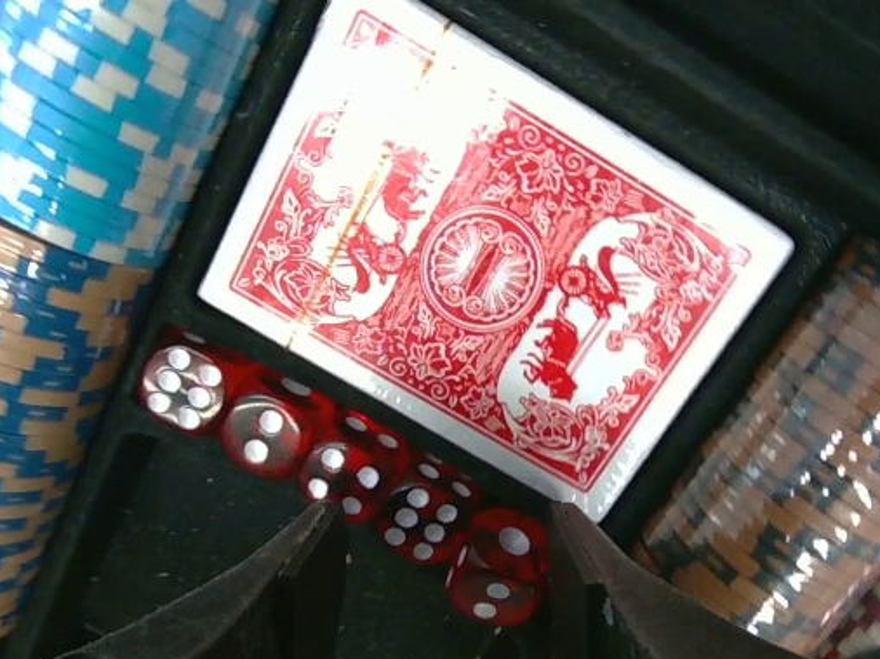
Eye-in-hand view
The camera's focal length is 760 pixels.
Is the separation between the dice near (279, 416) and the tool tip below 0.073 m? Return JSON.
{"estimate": true}
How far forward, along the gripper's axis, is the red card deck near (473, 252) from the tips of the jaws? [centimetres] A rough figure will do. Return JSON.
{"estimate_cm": 3}
